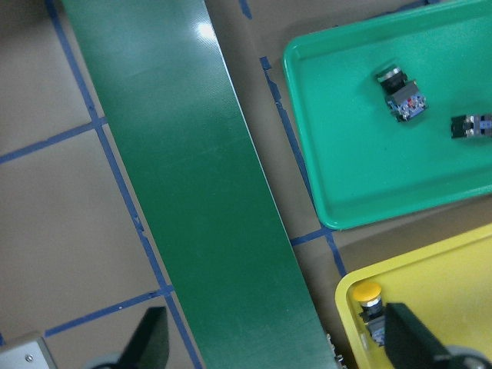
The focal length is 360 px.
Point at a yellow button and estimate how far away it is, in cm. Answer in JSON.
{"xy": [366, 292], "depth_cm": 47.0}
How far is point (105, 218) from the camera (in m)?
0.487
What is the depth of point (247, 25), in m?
0.472
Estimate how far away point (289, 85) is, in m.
0.452
